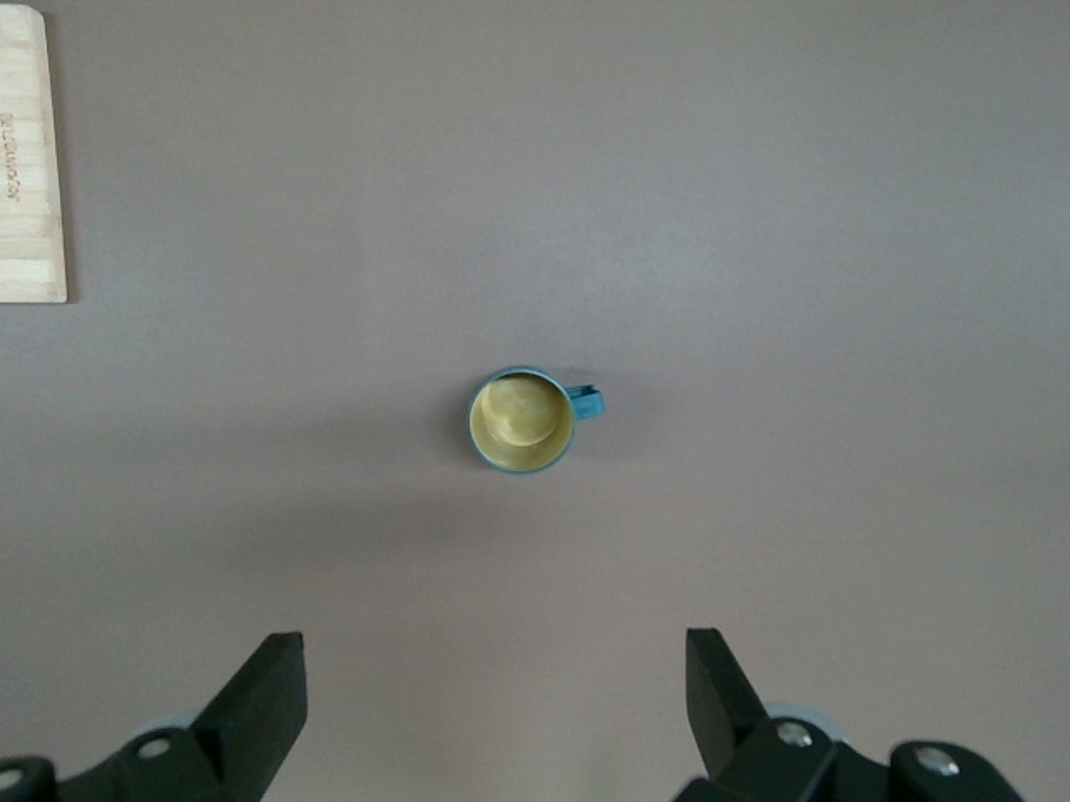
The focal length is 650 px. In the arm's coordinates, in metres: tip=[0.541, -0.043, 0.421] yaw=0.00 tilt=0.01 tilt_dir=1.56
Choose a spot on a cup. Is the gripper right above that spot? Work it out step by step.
Cup: pixel (525, 413)
Going straight down, the gripper lands at: (522, 423)
Error right in the picture ≈ 0.003 m
Error up in the picture ≈ 0.008 m
Picture right, in the arm's axes = (cos(yaw), sin(yaw)) = (cos(0.00), sin(0.00)) = (1.000, 0.000)
Picture up, in the arm's axes = (-sin(yaw), cos(yaw)) = (0.000, 1.000)
Move = error right × picture right + error up × picture up = 0.003 × (1.000, 0.000) + 0.008 × (0.000, 1.000) = (0.003, 0.008) m
Goal = tip + move = (0.541, -0.043) + (0.003, 0.008) = (0.544, -0.035) m
Length of the move = √(0.003² + 0.008²) = 0.009 m
Lined up (within 0.02 m)? 0.009 < 0.02, so yes
